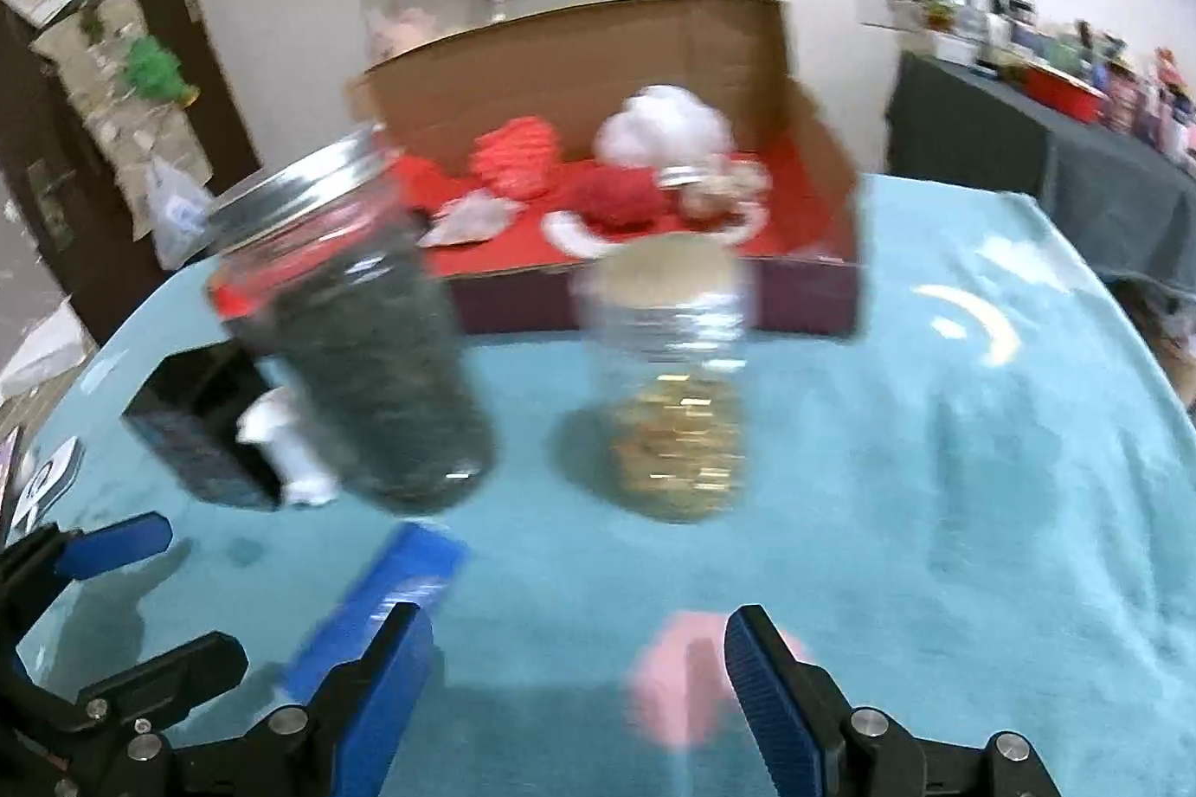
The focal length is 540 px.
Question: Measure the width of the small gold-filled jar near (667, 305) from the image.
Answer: 3.8 cm.

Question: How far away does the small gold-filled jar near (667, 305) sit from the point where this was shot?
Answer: 11.2 cm.

